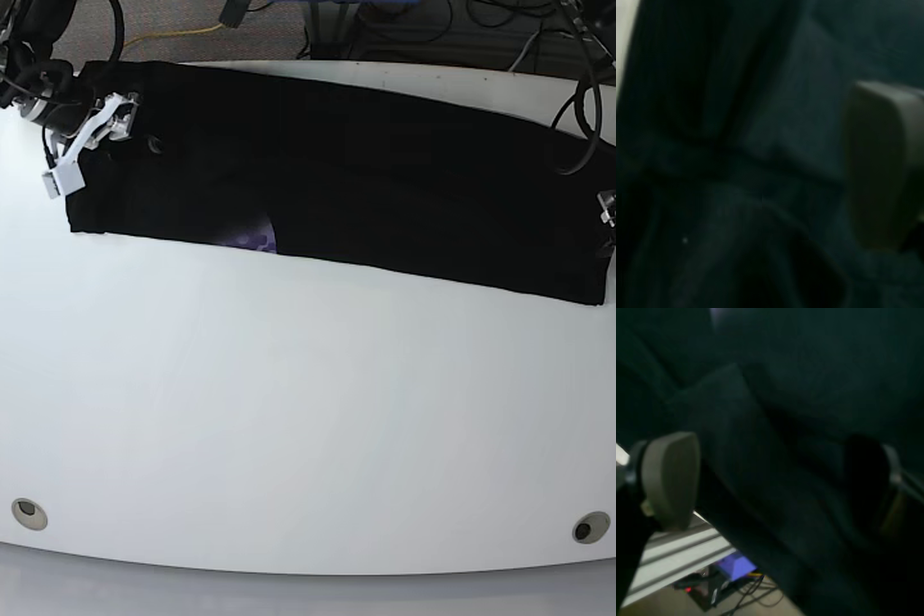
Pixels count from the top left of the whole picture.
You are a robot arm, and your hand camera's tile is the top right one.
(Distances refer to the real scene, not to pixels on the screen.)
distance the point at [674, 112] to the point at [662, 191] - 2.7 centimeters.
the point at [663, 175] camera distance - 13.2 centimeters.
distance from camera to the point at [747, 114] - 12.6 centimeters.
